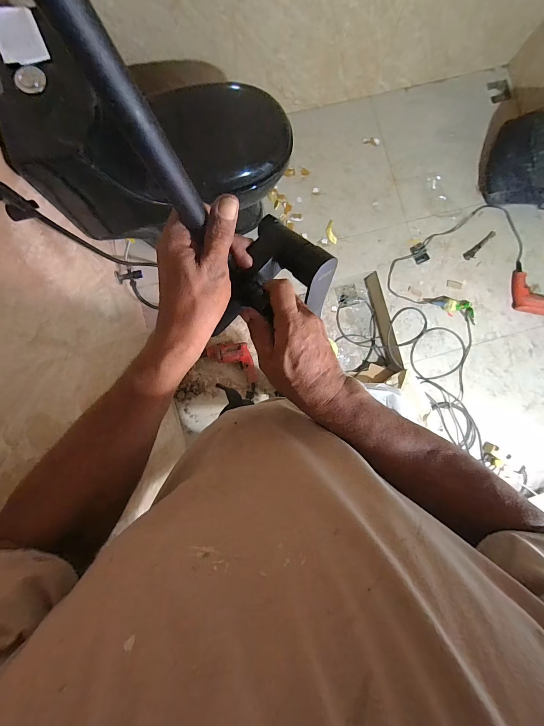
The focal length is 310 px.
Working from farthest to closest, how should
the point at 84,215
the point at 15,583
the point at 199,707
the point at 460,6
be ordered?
the point at 460,6 → the point at 84,215 → the point at 15,583 → the point at 199,707

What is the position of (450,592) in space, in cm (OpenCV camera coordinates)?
(9.7, 12.4, 16.7)

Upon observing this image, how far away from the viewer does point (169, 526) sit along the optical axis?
232 mm

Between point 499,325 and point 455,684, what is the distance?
1564mm

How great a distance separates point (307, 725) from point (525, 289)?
65.70 inches

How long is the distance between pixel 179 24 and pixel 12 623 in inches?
56.64

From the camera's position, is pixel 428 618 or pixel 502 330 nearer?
pixel 428 618

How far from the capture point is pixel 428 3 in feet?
3.45

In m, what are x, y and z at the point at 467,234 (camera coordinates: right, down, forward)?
(0.861, -0.562, 1.353)

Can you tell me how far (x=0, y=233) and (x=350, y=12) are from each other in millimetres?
1299

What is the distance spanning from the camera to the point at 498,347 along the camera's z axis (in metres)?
1.35

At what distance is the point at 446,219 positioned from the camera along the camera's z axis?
53.12 inches

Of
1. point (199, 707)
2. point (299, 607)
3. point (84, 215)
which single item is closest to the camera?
point (199, 707)

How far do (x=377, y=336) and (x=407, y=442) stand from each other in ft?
3.93

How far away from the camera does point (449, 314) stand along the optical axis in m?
1.32

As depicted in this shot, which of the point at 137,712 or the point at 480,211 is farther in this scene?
the point at 480,211

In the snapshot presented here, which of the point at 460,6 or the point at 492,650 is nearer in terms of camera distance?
the point at 492,650

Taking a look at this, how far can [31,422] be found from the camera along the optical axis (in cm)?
52.9

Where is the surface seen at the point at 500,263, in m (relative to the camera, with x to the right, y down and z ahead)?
(0.995, -0.433, 1.339)

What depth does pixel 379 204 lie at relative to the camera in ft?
4.42

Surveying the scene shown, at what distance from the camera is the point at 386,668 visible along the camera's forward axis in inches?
5.47

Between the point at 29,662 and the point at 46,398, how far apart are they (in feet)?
1.72

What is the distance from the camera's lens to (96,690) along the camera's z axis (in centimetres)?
14.2
